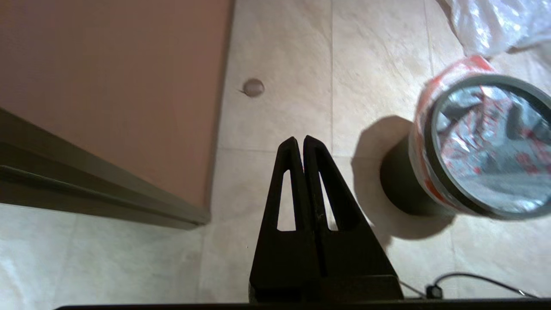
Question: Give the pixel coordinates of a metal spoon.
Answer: Metal spoon not visible.

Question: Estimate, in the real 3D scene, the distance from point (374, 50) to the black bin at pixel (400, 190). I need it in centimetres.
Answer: 45.6 centimetres.

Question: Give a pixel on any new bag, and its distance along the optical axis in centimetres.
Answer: (486, 142), 55.8 centimetres

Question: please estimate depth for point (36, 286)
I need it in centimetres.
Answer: 62.4 centimetres.

